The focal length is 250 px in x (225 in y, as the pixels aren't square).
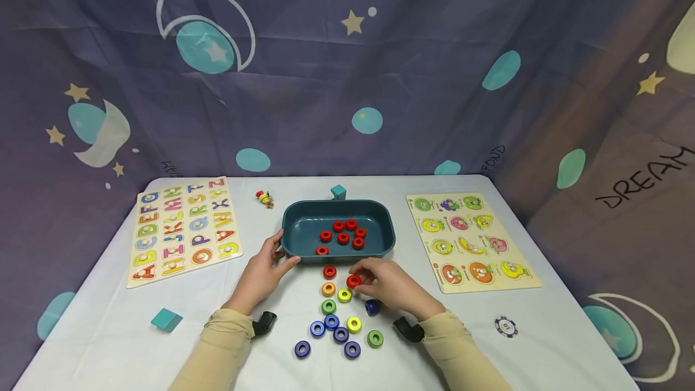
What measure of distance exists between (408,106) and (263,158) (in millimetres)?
399

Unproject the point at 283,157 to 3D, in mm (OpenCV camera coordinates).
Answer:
(-154, -115, 700)

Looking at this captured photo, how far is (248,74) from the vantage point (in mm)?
513

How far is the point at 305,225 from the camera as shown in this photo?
0.611 meters

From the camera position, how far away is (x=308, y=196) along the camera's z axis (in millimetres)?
714

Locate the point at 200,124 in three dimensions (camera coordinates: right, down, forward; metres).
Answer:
(-0.327, -0.186, 0.599)

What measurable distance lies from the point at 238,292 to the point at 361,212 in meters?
0.327

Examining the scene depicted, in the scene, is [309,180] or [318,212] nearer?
[318,212]

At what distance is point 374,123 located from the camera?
24.32 inches

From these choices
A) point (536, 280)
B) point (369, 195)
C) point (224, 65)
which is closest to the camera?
point (224, 65)

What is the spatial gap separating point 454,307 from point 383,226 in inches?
9.02

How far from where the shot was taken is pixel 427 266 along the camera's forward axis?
564 mm

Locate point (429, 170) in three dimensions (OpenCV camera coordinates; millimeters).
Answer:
(277, -83, 778)

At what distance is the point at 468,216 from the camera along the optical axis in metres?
0.665

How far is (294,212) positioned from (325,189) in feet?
0.546

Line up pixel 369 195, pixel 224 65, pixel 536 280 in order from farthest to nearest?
1. pixel 369 195
2. pixel 536 280
3. pixel 224 65

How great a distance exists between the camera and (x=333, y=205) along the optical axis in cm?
61.8

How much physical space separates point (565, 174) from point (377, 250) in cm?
45.2

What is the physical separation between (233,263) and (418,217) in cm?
46.0

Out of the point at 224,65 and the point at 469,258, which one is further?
the point at 469,258

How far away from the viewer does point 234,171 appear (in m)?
0.736

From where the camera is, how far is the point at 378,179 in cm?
78.3

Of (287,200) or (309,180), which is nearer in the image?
(287,200)
